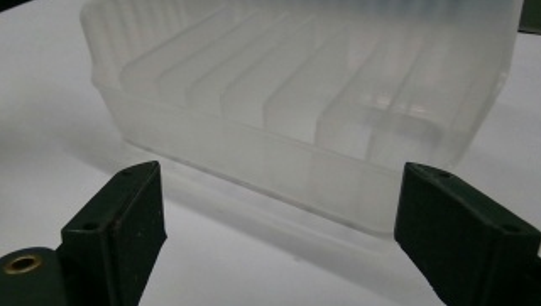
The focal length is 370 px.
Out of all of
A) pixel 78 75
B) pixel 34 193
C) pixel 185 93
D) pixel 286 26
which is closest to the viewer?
pixel 185 93

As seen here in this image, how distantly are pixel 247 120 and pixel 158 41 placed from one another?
0.437 feet

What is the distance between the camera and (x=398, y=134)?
267mm

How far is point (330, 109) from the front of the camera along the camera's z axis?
0.597ft

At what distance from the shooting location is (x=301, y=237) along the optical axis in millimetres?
200

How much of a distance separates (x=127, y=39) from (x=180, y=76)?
6.8 cm

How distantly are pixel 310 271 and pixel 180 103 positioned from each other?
118 millimetres

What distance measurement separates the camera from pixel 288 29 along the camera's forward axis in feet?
0.952

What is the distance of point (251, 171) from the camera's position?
0.694 ft

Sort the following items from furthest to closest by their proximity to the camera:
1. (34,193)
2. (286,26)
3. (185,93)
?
(286,26)
(34,193)
(185,93)

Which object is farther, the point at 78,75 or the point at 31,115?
the point at 78,75

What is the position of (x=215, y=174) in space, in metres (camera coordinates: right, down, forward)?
(-0.036, 0.014, 0.235)

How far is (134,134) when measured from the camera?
0.249 m

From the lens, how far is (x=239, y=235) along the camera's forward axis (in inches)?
7.89

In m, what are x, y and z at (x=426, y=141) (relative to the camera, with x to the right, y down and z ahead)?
(0.108, -0.008, 0.261)

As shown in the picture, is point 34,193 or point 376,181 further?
point 34,193

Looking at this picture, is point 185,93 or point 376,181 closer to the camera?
point 376,181

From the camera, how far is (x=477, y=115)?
154mm

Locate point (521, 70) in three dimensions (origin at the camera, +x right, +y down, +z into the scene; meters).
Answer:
(0.219, -0.072, 0.338)

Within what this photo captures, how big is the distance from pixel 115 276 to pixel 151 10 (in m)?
0.249

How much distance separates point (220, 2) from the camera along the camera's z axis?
12.11 inches

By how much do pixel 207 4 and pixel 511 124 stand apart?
0.251 m

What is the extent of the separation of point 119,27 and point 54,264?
0.743 feet
